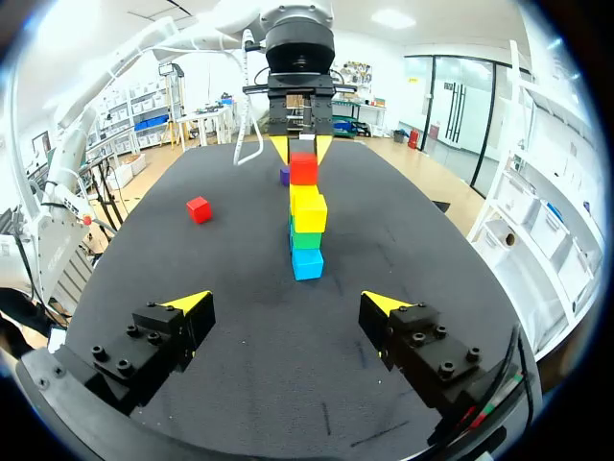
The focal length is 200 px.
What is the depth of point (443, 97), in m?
2.670
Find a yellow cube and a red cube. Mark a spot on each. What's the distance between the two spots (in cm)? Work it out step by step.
Yellow cube: pixel (310, 208), depth ≈ 19.4 cm
Red cube: pixel (303, 162), depth ≈ 21.4 cm
Difference in the image plane ≈ 5.2 cm
Depth difference = 21.4 − 19.4 = 2.0 cm
Straight-line distance = √(difference in the image plane² + depth difference²) = √(5.2² + 2.0²) = 5.6 cm
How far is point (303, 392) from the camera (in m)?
0.131
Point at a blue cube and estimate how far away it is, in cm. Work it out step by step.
Location: (308, 261)
Edge pixels: (293, 264), (322, 264)
Apparent size = 322 − 293 = 29 px
Physical size ≈ 3.3 cm
Distance = focal length × physical size / apparent size = 200 × 3.3 / 29 = 22.8 cm
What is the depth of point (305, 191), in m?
0.220
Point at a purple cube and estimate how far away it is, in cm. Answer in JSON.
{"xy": [284, 173], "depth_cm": 40.5}
